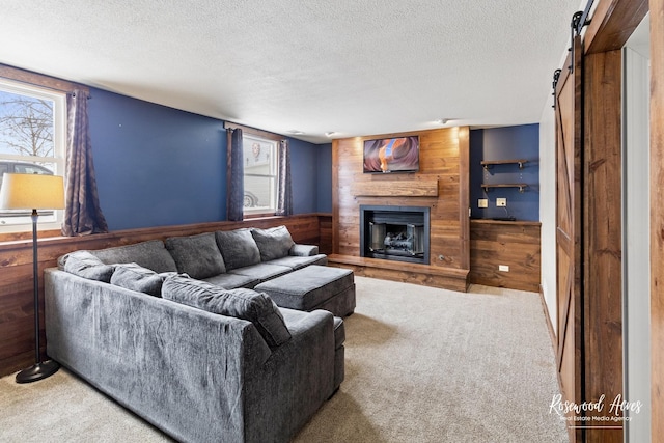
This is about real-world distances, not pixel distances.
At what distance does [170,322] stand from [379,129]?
406cm

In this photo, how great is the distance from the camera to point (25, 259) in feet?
8.21

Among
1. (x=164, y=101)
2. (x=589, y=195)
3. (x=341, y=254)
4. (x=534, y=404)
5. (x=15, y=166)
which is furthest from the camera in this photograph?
(x=341, y=254)

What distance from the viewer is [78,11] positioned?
1.78 metres

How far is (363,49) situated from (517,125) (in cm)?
331

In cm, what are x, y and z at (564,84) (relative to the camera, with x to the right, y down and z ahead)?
(135, -80, 188)

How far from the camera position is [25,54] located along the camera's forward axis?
7.56 feet

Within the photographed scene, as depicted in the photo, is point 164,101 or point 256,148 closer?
point 164,101

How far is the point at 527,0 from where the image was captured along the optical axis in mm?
1706

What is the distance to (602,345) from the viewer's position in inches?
57.2

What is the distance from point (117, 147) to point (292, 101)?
181 cm

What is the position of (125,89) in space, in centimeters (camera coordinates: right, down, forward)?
(-197, -125, 307)

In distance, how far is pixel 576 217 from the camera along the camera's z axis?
1.52m

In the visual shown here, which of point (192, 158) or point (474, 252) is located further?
point (474, 252)

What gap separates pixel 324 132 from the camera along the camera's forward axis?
5.10m

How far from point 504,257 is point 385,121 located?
100 inches

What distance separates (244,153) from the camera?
4.93 meters

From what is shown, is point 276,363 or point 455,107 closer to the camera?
point 276,363

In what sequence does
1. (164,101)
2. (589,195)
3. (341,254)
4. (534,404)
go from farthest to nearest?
(341,254) > (164,101) > (534,404) > (589,195)

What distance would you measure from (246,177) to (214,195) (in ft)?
2.62

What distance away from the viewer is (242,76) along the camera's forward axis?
2742 mm

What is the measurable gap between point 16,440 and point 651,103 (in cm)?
303

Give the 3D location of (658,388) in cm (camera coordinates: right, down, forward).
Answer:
(75, 38, 74)
